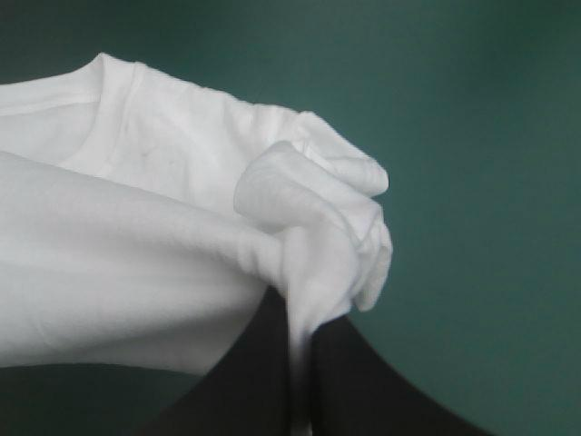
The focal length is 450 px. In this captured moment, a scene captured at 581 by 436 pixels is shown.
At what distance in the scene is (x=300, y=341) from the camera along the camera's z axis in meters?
0.094

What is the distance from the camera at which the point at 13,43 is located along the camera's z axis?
303 mm

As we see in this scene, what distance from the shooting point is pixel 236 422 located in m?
0.062

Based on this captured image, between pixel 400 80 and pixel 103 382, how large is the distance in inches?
10.45

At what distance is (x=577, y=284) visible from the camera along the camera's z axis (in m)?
0.282

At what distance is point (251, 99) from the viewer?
0.988 feet

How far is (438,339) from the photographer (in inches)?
10.75

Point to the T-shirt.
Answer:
(128, 263)

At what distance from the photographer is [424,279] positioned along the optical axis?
11.04 inches

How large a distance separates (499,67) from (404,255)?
0.149 m

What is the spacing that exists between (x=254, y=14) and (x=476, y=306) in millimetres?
242

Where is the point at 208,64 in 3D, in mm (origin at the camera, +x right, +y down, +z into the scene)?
(-55, -90, 305)

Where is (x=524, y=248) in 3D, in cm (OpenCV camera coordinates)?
(14.8, 3.2, 28.6)

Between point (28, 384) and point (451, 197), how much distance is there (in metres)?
0.277

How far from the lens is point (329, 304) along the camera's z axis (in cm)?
10.1
